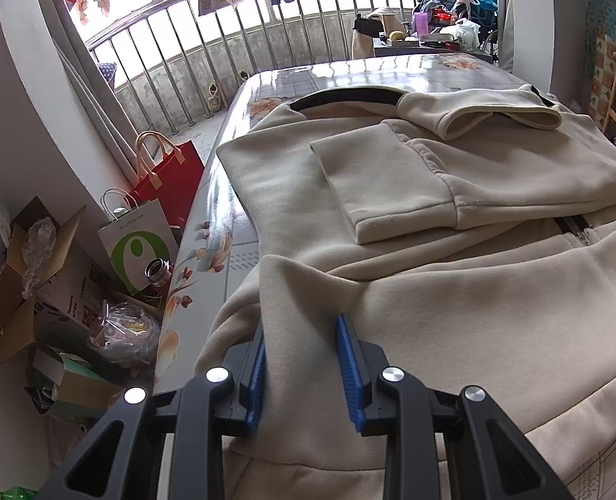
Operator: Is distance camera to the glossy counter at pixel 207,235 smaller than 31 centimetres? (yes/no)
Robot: Yes.
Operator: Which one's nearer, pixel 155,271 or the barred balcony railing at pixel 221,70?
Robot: pixel 155,271
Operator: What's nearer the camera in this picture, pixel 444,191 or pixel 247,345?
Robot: pixel 247,345
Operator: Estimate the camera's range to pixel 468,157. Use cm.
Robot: 17.0
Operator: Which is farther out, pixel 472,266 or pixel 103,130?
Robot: pixel 103,130
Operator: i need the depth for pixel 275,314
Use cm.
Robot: 10.3
